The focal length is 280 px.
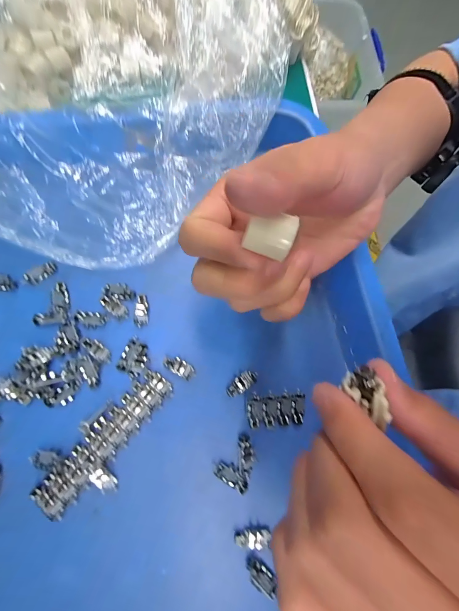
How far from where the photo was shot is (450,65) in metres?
0.245

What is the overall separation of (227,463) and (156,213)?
21.0cm

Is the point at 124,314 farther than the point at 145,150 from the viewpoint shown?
No

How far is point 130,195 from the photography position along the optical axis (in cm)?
25.5

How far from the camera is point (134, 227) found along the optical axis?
24.1 centimetres

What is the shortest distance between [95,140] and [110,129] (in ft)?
0.055

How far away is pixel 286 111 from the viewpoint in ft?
0.837

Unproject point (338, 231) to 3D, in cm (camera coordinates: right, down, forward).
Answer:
(6.5, -4.4, 16.8)

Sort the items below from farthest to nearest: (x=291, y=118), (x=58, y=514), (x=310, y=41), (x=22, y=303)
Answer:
(x=310, y=41), (x=291, y=118), (x=22, y=303), (x=58, y=514)

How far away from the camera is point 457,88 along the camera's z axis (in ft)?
0.816

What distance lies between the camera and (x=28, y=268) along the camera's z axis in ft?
0.731

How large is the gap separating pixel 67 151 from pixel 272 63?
7.60 inches

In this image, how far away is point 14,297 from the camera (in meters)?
0.219

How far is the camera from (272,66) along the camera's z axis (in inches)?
9.39

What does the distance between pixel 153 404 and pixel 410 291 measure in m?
0.239

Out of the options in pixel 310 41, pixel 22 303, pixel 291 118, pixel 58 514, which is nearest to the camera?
pixel 58 514

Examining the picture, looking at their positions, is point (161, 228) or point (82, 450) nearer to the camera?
point (82, 450)

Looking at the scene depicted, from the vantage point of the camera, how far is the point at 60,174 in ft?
0.815

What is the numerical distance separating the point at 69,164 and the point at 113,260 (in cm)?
10.7

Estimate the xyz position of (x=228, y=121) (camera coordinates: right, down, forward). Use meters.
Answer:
(-0.001, -0.163, 0.248)

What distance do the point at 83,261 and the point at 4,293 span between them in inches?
2.61

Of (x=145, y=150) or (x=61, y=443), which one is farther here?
(x=145, y=150)

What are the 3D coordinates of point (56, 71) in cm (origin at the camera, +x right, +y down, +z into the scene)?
(-16.5, -22.4, 26.8)
